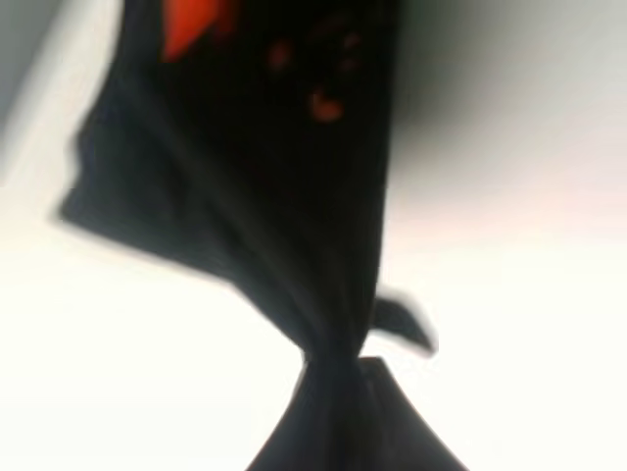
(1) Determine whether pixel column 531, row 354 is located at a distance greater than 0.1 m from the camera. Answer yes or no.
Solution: yes
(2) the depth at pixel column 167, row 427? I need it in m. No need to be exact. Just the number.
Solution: 0.38
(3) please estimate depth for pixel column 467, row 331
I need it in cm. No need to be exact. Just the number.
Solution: 32
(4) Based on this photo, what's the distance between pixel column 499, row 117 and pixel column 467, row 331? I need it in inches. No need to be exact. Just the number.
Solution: 4
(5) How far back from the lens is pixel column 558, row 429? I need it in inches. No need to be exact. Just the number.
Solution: 12
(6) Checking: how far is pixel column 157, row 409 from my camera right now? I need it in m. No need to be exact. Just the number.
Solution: 0.38
